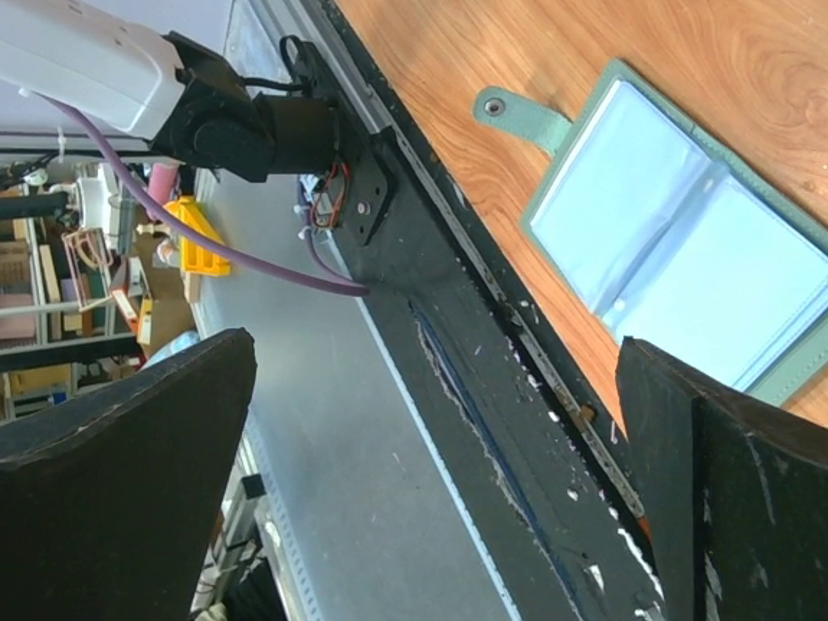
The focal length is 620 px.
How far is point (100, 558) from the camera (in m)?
0.086
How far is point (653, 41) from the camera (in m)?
0.275
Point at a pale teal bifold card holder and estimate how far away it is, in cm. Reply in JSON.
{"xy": [712, 274], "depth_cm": 25.3}
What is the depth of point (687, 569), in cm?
10.2
